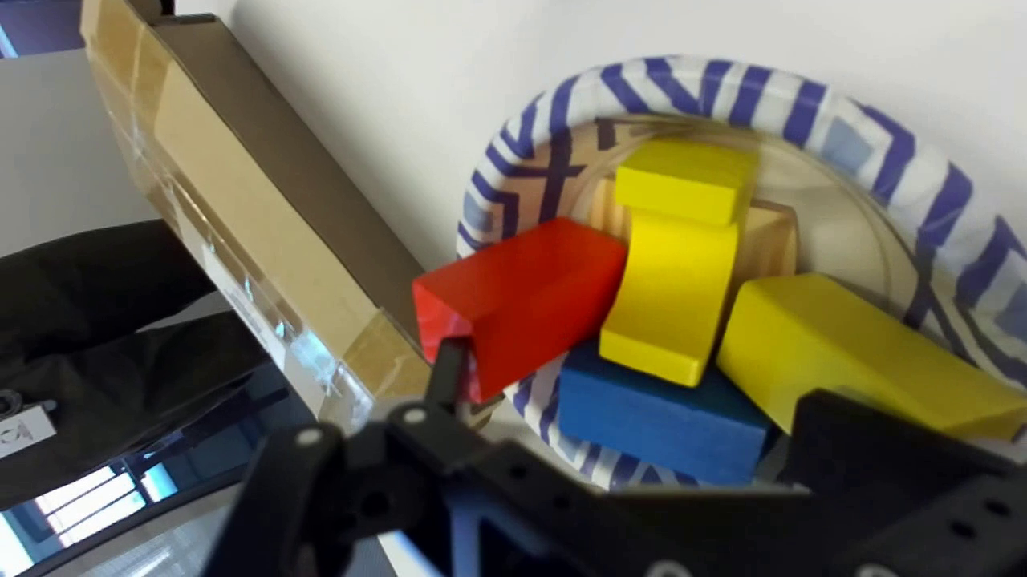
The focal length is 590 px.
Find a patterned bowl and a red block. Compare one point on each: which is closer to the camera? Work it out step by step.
Patterned bowl: at (722, 92), depth ≈ 12.0 cm
Red block: at (521, 297), depth ≈ 16.3 cm
Comparison: 12.0 < 16.3
Closer to the camera: patterned bowl
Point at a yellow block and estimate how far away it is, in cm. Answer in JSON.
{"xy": [842, 345], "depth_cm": 13.7}
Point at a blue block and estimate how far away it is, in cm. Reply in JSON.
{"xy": [654, 425], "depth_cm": 17.3}
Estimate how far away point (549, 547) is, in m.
0.08
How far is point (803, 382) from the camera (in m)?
0.15
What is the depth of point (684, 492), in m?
0.10
